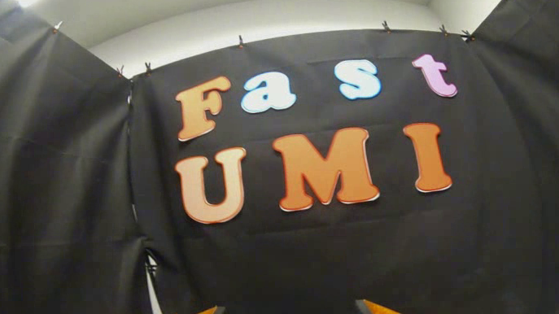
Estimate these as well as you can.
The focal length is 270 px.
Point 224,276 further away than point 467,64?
no
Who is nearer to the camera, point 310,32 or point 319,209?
point 319,209
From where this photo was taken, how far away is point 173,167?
120 centimeters
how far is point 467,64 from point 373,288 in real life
144 centimeters
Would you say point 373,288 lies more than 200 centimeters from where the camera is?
no
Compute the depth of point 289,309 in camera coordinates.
90 centimeters
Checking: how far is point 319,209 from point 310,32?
122 centimeters
